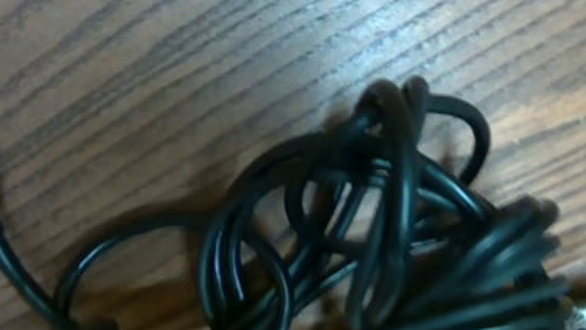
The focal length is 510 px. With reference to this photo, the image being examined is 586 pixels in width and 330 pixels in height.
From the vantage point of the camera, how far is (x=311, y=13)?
0.154 m

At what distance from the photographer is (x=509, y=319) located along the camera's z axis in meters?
0.114

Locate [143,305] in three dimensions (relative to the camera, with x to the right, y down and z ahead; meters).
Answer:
(-0.046, 0.044, 0.164)

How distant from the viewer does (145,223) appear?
6.19 inches

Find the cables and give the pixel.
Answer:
[397,263]

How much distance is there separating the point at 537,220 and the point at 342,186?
59mm

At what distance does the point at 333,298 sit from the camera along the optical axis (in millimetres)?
165

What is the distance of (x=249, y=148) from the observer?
158 millimetres

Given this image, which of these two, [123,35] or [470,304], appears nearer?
[470,304]

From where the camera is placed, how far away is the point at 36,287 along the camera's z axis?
0.487 ft

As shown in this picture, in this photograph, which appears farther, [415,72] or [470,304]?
[415,72]

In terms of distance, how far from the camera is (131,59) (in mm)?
155

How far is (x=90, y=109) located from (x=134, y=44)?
2.3cm

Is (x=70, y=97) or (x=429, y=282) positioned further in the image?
(x=70, y=97)

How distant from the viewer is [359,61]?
15.5 cm

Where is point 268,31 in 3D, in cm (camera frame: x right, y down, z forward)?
(-0.7, -4.0, 15.4)

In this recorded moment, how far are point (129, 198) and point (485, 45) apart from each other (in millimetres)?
120
